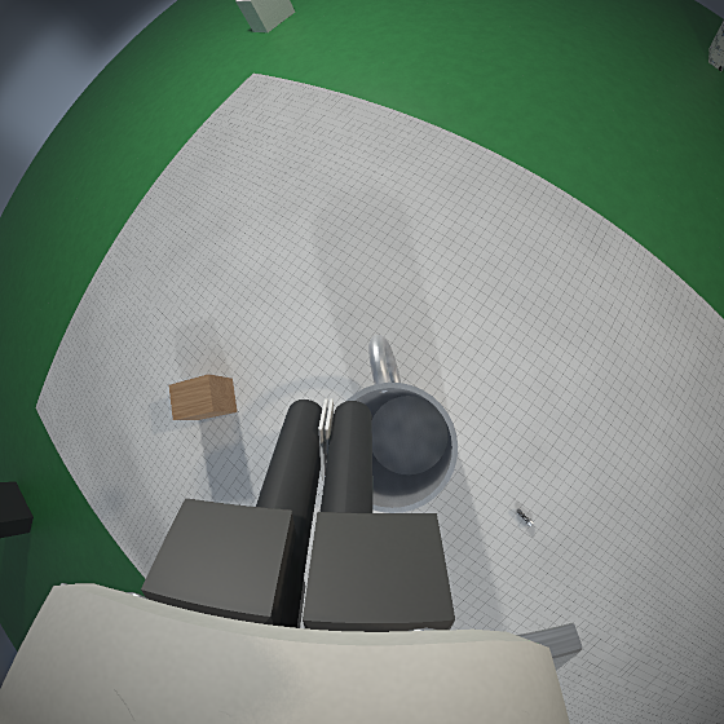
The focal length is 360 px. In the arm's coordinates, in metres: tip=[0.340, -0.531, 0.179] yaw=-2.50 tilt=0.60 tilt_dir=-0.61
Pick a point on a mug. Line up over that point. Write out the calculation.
Mug: pixel (405, 437)
Where the gripper would land, going straight down: (398, 416)
Offset right in the image ≈ 0.006 m
Offset up in the image ≈ -0.017 m
Image right, in the arm's axes = (cos(yaw), sin(yaw)) = (cos(-2.50), sin(-2.50)) = (-0.801, -0.598)
Image up, in the arm's axes = (-sin(yaw), cos(yaw)) = (0.598, -0.801)
Move = offset right * image right + offset up * image up = 0.006 * (-0.801, -0.598) + (-0.017) * (0.598, -0.801) = (-0.015, 0.010) m
Goal = tip + move = (0.340, -0.531) + (-0.015, 0.010) = (0.325, -0.521) m
Length of the move = sqrt((-0.015)^2 + 0.010^2) = 0.018 m
Lined up before moving (within 0.02 m)? 0.018 < 0.02, so yes
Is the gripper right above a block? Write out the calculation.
Block: pixel (202, 397)
Where the gripper would land, going straight down: (398, 416)
Offset right in the image ≈ -0.163 m
Offset up in the image ≈ 0.009 m
Image right, in the arm's axes = (cos(yaw), sin(yaw)) = (cos(-2.50), sin(-2.50)) = (-0.801, -0.598)
Image up, in the arm's axes = (-sin(yaw), cos(yaw)) = (0.598, -0.801)
Move = offset right * image right + offset up * image up = -0.163 * (-0.801, -0.598) + 0.009 * (0.598, -0.801) = (0.136, 0.090) m
Goal = tip + move = (0.340, -0.531) + (0.136, 0.090) = (0.476, -0.441) m
Length of the move = sqrt(0.136^2 + 0.090^2) = 0.163 m
Lined up (within 0.02 m)? 0.163 >= 0.02, so no
